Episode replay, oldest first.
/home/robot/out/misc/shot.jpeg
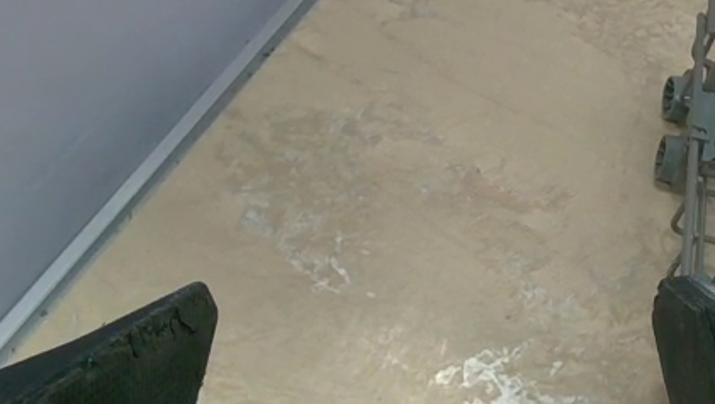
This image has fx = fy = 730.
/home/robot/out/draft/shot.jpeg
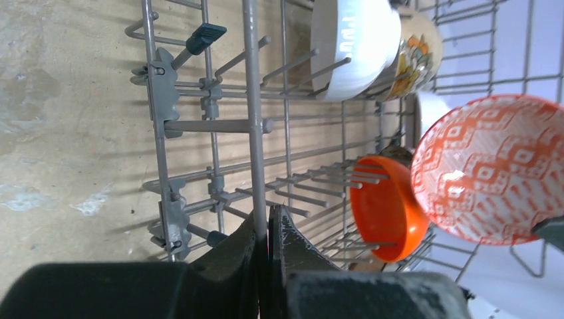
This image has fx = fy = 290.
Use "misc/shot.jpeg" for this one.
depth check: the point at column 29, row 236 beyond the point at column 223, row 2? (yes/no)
No.
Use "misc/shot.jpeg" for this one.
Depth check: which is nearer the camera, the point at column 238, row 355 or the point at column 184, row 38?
The point at column 238, row 355.
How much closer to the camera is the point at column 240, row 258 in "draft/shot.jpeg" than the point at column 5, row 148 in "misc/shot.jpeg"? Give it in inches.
12.0 inches.
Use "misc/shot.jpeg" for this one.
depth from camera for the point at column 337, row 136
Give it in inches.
17.2 inches.
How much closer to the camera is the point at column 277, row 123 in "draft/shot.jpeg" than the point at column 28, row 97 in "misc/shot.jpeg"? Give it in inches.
2.2 inches.
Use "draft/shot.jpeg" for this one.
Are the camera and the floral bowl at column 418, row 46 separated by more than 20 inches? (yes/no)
No.
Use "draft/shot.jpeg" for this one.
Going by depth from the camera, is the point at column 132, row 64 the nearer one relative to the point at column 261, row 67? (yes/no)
Yes.
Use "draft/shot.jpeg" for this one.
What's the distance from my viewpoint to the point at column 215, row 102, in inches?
8.9 inches.
